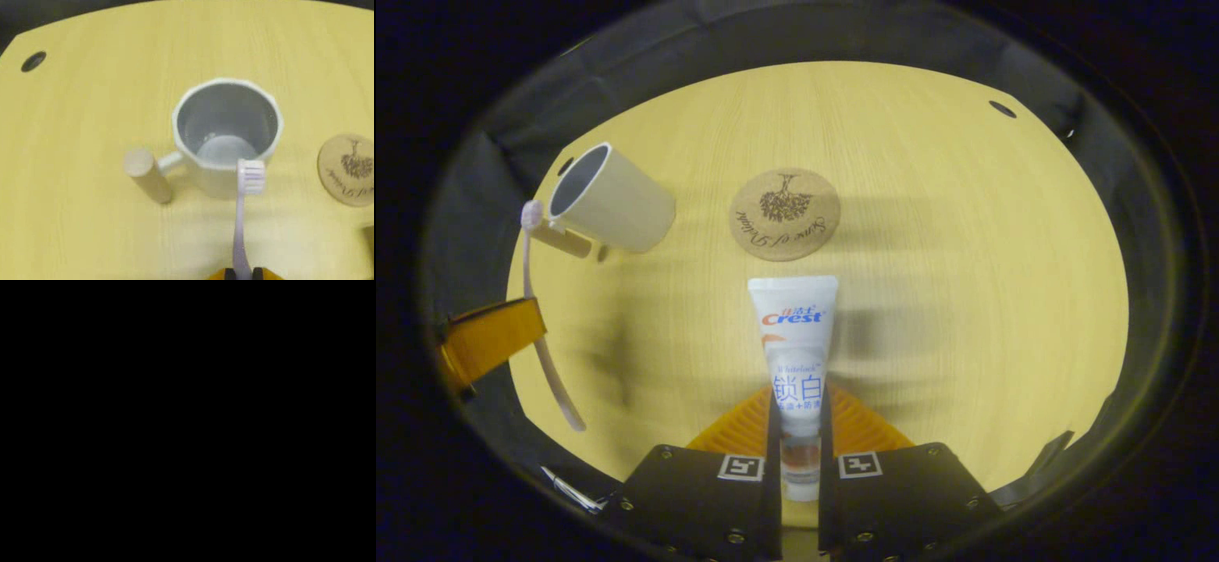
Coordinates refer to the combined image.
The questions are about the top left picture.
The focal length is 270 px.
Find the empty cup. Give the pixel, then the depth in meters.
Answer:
(226, 137), 0.276 meters

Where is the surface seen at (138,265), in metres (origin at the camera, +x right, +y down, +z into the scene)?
(-0.056, 0.145, 0.239)

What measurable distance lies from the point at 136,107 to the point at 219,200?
0.613 feet

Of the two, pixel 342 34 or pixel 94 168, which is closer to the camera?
pixel 94 168

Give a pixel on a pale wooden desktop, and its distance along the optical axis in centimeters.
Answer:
(57, 206), 28.7 centimeters

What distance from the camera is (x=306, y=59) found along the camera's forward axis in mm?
369

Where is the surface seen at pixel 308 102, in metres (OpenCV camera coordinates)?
(0.163, -0.061, 0.323)

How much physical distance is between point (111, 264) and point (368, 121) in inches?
15.22

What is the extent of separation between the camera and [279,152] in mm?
288

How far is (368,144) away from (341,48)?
0.223 meters

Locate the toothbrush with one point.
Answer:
(242,222)

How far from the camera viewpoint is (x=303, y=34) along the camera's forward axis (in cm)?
40.2

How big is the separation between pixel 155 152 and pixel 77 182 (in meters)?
0.109

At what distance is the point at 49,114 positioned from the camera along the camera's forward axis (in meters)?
0.380

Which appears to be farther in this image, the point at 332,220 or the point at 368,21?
the point at 368,21

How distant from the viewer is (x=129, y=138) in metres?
0.329

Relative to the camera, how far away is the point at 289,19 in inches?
16.98

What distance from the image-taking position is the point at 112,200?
0.925ft

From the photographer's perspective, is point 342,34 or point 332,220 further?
point 342,34

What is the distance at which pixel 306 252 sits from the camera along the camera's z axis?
223mm
